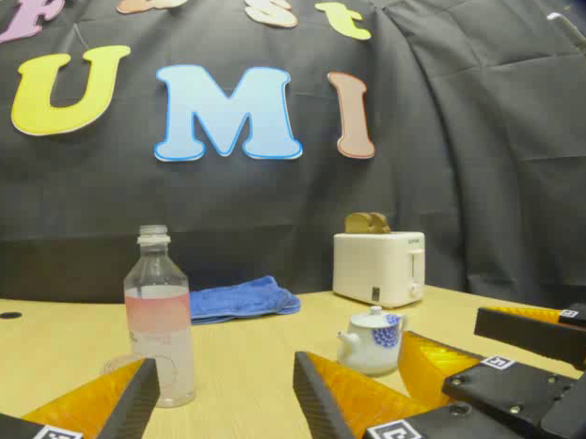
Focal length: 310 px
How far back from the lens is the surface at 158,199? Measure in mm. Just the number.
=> 632
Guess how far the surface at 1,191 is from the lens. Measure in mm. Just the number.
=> 496
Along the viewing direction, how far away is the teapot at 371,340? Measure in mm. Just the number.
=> 310
